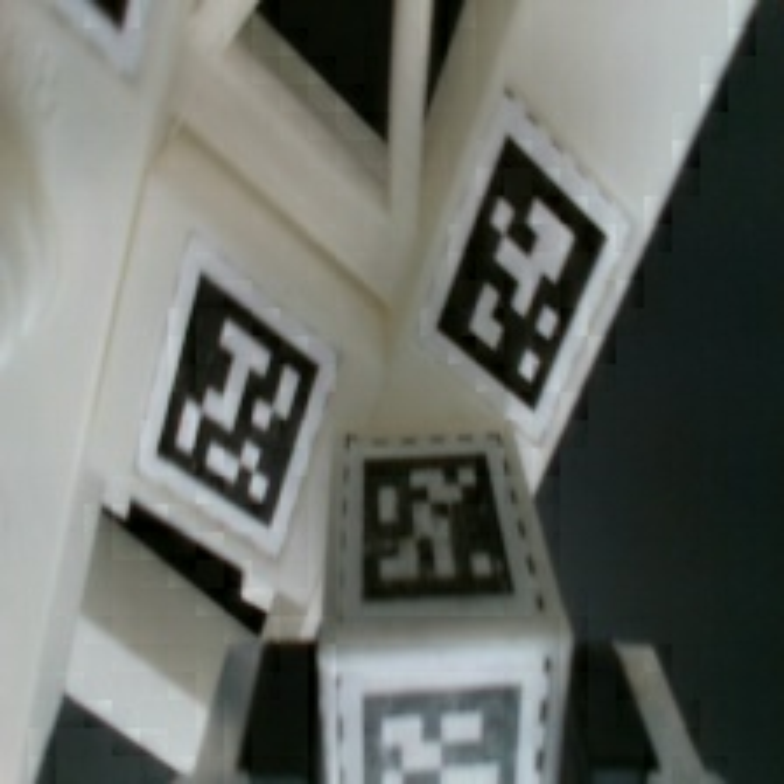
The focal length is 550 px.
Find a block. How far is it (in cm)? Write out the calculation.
Position in the image: (446, 642)
Edges: (327, 609), (561, 609)
Apparent size = 561 − 327 = 234 px
True size ≈ 2.9 cm
Distance = focal length × true size / apparent size = 550 × 2.9 / 234 = 6.8 cm
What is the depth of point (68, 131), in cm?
7.7
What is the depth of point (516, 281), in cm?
9.2
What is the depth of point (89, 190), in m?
0.08
